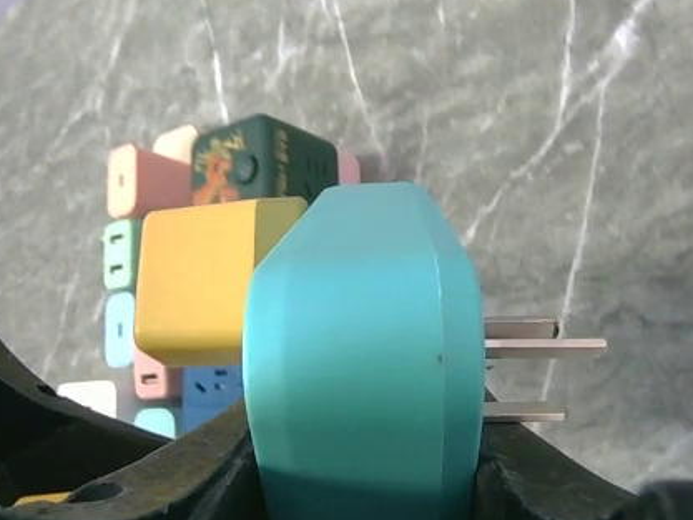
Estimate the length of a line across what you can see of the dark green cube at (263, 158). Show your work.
Physical size ≈ 7.5 cm
Edge pixels: (191, 159), (337, 157)
Size in pixels = √((337 - 191)² + (159 - 157)²) = 146 px
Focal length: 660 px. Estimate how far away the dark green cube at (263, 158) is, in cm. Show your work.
Depth = focal length × physical size / size in pixels = 660 × 7.5 / 146 = 33.9 cm
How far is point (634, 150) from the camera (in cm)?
30.0
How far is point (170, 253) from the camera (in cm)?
17.0
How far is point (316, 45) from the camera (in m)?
0.414
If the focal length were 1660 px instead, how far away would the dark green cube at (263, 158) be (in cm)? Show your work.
Depth = focal length × physical size / size in pixels = 1660 × 7.5 / 146 = 85.3 cm
